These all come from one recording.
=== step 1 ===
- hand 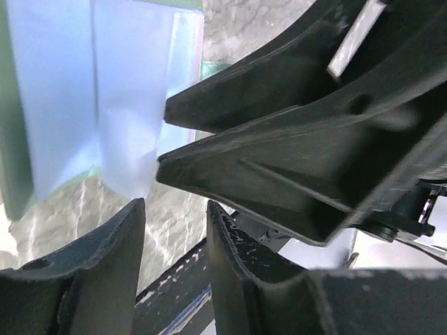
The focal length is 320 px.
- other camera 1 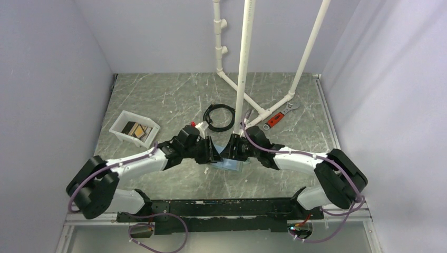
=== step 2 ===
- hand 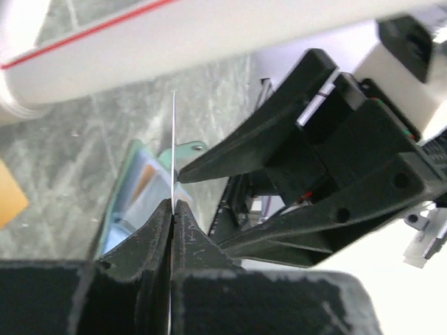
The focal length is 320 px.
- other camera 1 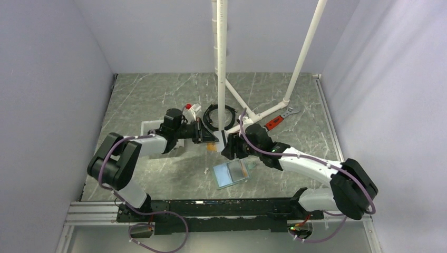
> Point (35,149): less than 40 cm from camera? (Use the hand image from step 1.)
Yes.
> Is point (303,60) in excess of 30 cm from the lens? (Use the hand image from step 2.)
No.
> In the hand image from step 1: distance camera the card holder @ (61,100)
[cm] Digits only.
15.8
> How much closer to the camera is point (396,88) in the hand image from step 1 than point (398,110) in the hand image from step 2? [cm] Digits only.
8.3
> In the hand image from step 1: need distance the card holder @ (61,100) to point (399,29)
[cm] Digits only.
15.9
